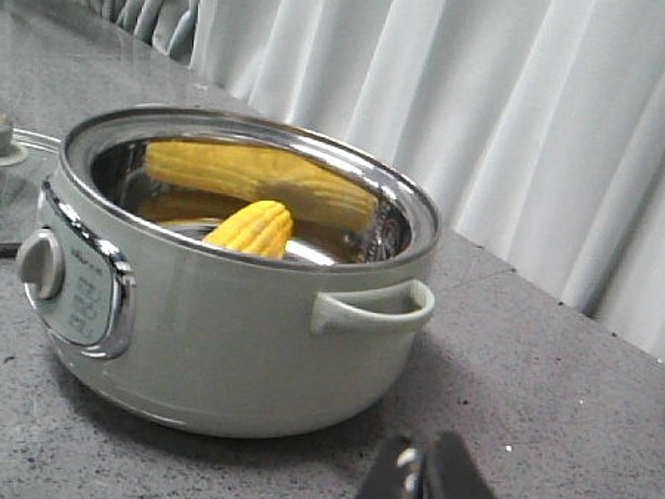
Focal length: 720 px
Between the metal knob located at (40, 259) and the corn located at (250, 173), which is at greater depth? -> I'd go with the corn.
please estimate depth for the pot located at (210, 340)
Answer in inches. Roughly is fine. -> Depth: 15 in.
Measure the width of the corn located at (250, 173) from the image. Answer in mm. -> 40 mm, roughly.
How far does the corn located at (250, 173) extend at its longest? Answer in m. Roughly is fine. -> Estimated 0.16 m.
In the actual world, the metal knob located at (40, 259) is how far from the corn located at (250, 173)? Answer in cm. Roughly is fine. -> Roughly 19 cm in a straight line.
